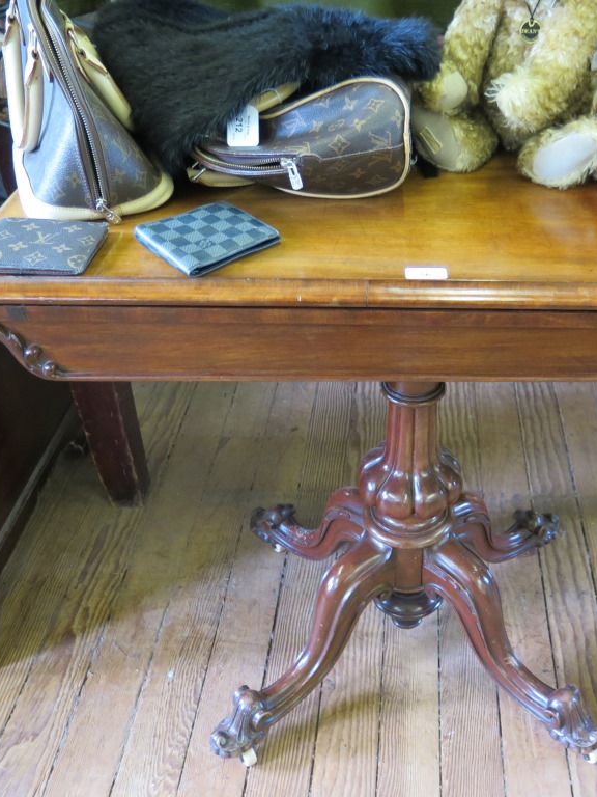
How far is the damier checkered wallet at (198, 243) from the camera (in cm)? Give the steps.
Endpoints: (134, 231), (280, 240)
Physical size ≈ 15.6 cm
Size in the image = √((280 − 134)² + (240 − 231)²) = 146 px
Focal length ≈ 840 px
Distance from the camera = focal length × physical size ÷ size in the image = 840 × 15.6 ÷ 146 = 89.8 cm
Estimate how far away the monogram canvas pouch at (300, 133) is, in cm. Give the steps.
Endpoints: (192, 154), (412, 154)
Physical size ≈ 25.0 cm
Size in the image = 412 − 192 = 220 px
Distance from the camera = focal length × physical size ÷ size in the image = 840 × 25.0 ÷ 220 = 95.5 cm
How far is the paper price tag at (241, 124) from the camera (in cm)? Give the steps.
Endpoints: (248, 105), (248, 147)
Physical size ≈ 4.8 cm
Size in the image = 147 − 105 = 42 px
Distance from the camera = focal length × physical size ÷ size in the image = 840 × 4.8 ÷ 42 = 96.0 cm
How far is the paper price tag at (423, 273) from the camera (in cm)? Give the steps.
Endpoints: (404, 273), (448, 273)
Physical size ≈ 4.6 cm
Size in the image = 448 − 404 = 44 px
Distance from the camera = focal length × physical size ÷ size in the image = 840 × 4.6 ÷ 44 = 87.8 cm
